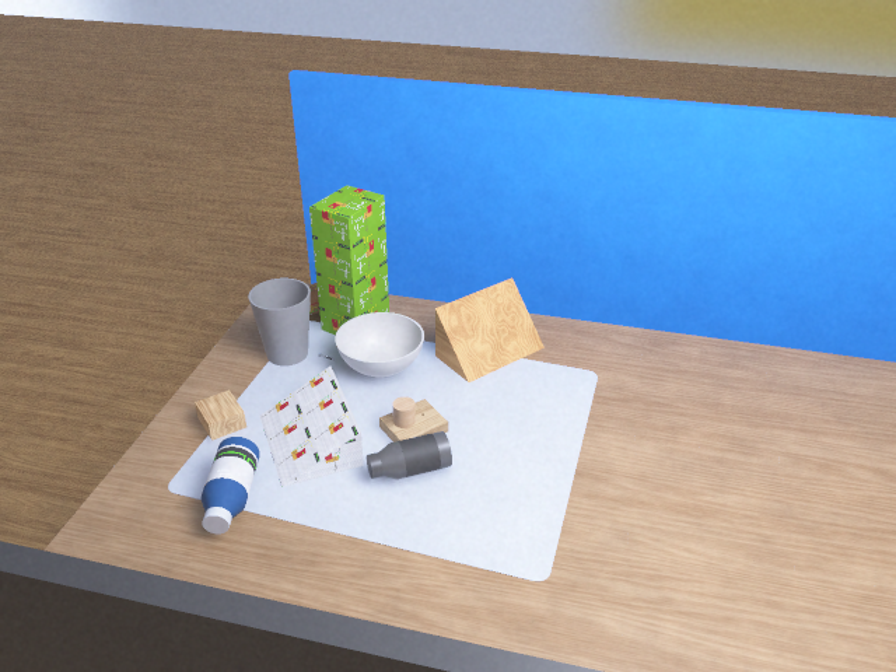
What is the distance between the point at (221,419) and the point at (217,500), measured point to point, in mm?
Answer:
162
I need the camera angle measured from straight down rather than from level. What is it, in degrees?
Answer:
55
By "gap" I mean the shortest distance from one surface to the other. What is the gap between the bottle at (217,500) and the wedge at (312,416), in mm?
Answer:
23
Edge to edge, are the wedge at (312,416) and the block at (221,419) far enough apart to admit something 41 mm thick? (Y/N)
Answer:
N
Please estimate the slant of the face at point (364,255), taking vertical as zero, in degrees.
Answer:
0
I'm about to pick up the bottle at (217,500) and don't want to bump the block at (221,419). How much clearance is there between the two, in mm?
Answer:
54
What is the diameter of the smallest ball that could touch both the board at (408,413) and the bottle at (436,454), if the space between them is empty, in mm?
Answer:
13
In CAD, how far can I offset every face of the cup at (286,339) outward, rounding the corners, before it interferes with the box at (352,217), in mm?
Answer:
33
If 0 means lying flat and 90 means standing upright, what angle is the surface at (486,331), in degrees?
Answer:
46
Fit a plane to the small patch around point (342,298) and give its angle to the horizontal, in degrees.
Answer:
90
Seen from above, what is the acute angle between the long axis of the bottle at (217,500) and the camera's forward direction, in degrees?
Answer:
0
